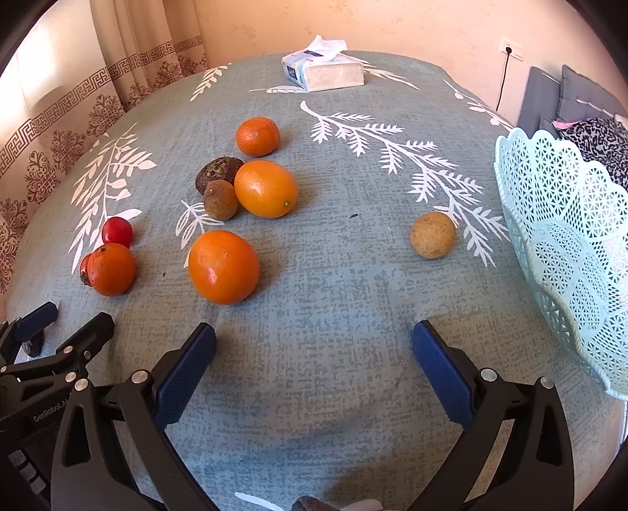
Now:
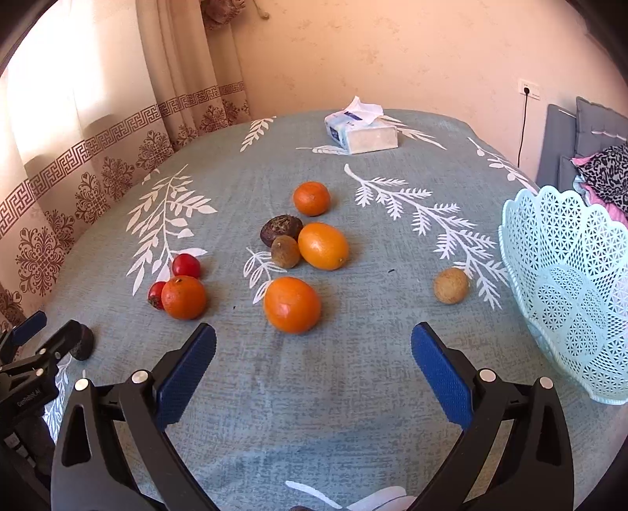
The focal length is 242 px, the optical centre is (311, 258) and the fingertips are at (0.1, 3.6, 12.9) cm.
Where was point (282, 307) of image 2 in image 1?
[207, 270]
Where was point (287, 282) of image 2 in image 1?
[213, 238]
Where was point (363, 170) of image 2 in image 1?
[322, 106]
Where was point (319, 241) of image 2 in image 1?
[258, 182]
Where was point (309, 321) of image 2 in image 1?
[243, 287]
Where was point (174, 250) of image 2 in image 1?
[110, 215]
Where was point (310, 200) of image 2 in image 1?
[253, 137]
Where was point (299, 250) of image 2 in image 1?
[236, 196]
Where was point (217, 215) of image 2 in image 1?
[156, 169]
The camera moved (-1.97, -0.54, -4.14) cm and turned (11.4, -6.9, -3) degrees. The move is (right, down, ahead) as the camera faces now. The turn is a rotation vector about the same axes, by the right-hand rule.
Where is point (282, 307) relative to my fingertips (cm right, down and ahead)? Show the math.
Same point in image 1: (207, 270)
Lens distortion: too large to triangulate
Depth by eye ≈ 15.2 cm
Right of the camera = (x - centre x) × depth / focal length = (282 - 311) × 15.2 / 242 = -1.8 cm
Down from the camera = (y - centre y) × depth / focal length = (307 - 258) × 15.2 / 242 = 3.1 cm
From the fingertips = (right, down, depth) - fingertips = (-1.8, 3.1, 15.2) - (0.1, 3.6, 12.9) = (-1.9, -0.5, 2.3) cm
Between the fingers? no
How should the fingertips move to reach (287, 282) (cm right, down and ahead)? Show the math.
Same point in image 1: (213, 238)
Lens distortion: too large to triangulate
Depth by eye ≈ 16.2 cm
Right of the camera = (x - centre x) × depth / focal length = (287 - 311) × 16.2 / 242 = -1.6 cm
Down from the camera = (y - centre y) × depth / focal length = (282 - 258) × 16.2 / 242 = 1.6 cm
From the fingertips = (right, down, depth) - fingertips = (-1.6, 1.6, 16.2) - (0.1, 3.6, 12.9) = (-1.7, -2.0, 3.3) cm
Between the fingers? no
